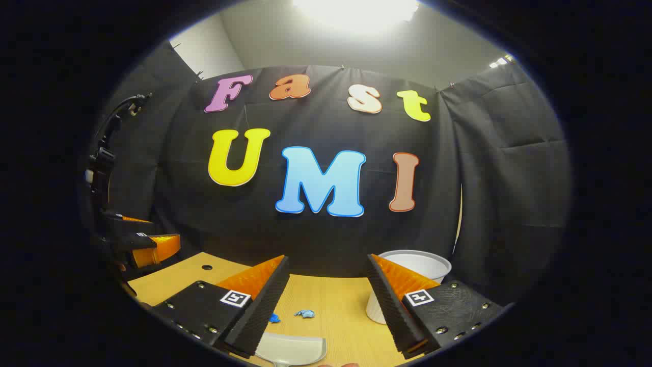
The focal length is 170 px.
Give the depth of point (358, 197) relative to the camera. [centimeters]
Answer:
50.8 cm
Quick check: how far is point (345, 151) from point (266, 236), in centimeters?
Answer:
40.7 cm
What's the camera depth reading for point (345, 151), in centimeters?
Answer:
50.2 cm
